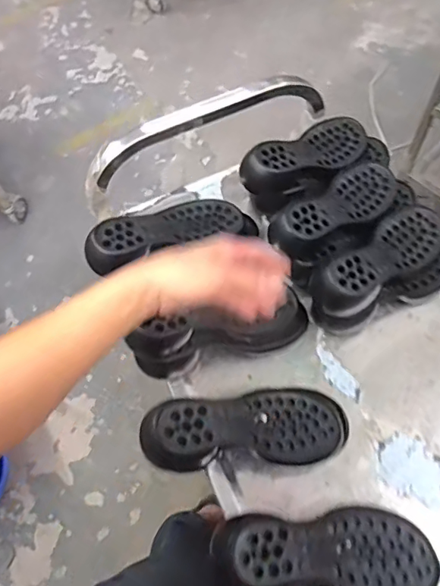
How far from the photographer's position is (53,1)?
2240 mm

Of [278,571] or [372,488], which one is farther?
[372,488]

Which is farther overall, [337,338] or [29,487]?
[29,487]

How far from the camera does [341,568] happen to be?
57.8cm

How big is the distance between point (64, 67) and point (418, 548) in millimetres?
2112

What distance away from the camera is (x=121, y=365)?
1459mm

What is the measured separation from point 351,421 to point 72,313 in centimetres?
44.2

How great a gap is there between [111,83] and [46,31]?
20.55 inches

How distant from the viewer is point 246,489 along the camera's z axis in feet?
2.229

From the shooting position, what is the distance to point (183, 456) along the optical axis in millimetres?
580

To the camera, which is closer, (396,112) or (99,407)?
(99,407)

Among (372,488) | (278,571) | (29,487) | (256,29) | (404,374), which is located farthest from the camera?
(256,29)

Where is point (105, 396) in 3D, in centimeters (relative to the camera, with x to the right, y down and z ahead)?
(-32.8, 29.4, 144.2)

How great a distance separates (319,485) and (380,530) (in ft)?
0.291

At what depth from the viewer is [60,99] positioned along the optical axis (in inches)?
77.55

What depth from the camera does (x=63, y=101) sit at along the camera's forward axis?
1.964 metres

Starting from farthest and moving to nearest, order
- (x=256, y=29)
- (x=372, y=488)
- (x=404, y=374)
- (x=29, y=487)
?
(x=256, y=29) → (x=29, y=487) → (x=404, y=374) → (x=372, y=488)

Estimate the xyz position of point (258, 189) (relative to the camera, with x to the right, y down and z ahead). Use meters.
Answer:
(0.061, -0.165, 0.779)

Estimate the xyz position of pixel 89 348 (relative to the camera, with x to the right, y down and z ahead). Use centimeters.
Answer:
(-11.3, 4.7, 43.5)

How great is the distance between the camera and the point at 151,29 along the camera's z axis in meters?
2.089

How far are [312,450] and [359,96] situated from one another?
162.4 cm

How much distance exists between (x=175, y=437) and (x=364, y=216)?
43.8cm

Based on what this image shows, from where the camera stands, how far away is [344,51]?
1.976 meters
